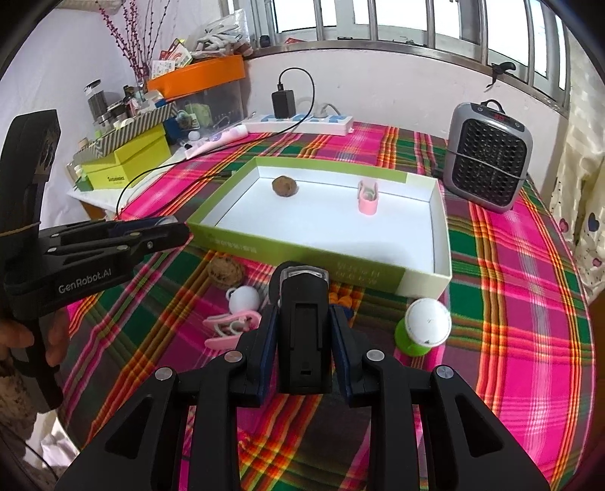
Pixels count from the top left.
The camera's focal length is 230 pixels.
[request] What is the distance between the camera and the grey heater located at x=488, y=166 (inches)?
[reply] 7.9 in
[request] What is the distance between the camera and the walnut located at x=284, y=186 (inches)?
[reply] 10.5 in
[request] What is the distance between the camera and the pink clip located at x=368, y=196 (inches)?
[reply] 9.6 in
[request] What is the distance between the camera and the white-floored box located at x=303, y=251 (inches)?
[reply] 7.0 in
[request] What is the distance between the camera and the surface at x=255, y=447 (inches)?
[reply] 4.3 in
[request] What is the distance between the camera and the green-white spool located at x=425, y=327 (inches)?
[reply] 5.0 in
